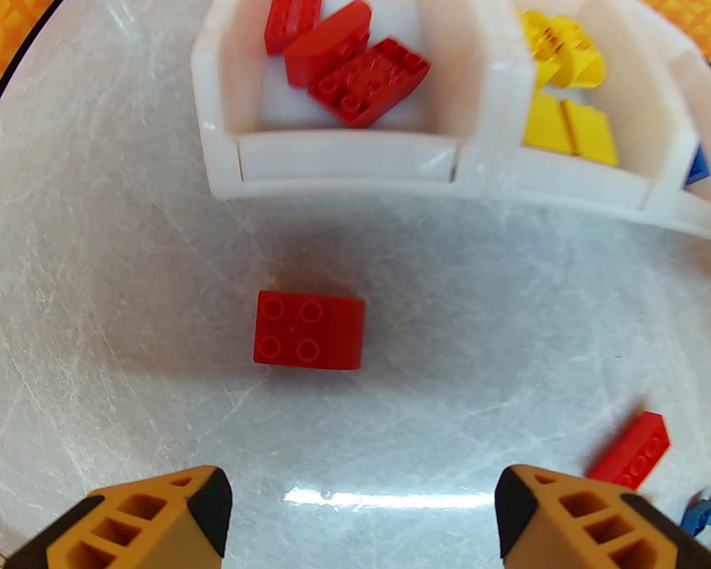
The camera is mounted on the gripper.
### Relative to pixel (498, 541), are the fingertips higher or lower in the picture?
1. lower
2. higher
2

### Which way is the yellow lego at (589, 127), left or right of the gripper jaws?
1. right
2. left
1

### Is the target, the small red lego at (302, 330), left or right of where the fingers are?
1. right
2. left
2

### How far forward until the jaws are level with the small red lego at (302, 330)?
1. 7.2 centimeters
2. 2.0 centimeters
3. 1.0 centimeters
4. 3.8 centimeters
1

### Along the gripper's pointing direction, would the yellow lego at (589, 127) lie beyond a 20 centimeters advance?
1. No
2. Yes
1

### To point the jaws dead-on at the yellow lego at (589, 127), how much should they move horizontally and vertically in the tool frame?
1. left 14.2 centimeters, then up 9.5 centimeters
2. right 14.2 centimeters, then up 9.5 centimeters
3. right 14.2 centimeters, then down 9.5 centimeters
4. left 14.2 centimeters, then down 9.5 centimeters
2

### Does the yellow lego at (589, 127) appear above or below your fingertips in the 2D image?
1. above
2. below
1

